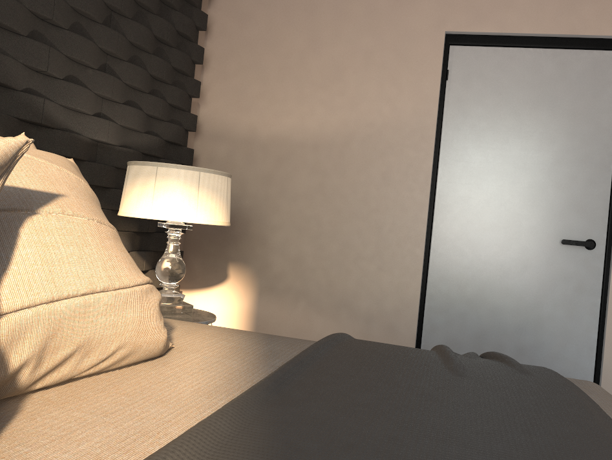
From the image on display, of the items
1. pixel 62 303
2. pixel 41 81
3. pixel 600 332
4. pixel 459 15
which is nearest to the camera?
pixel 62 303

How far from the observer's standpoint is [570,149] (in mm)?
2988

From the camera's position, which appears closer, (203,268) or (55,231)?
(55,231)

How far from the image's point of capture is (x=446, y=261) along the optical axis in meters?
3.17

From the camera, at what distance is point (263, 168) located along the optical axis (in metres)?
3.46

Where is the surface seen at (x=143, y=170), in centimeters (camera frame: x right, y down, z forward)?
(-64, -24, 235)

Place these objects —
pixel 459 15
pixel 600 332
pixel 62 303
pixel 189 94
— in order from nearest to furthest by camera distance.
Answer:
1. pixel 62 303
2. pixel 600 332
3. pixel 459 15
4. pixel 189 94

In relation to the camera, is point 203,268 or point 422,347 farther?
point 203,268

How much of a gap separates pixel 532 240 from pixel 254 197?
1.63 m

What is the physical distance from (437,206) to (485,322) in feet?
2.33

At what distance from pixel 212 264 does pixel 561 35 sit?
7.92ft

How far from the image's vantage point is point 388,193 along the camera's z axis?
3.23m

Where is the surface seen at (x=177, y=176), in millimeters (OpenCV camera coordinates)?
(-507, -214, 2327)

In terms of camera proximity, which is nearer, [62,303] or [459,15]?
[62,303]

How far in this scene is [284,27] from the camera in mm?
3444

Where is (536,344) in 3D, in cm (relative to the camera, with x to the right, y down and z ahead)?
(126, 63, 302)

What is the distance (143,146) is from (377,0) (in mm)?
1562

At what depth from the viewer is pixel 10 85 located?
211cm

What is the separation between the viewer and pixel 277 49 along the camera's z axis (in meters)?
3.45

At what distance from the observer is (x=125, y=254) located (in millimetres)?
1074

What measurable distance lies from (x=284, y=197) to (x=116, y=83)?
1140 millimetres

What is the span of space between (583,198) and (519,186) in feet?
1.14

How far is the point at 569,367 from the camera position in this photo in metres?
2.97
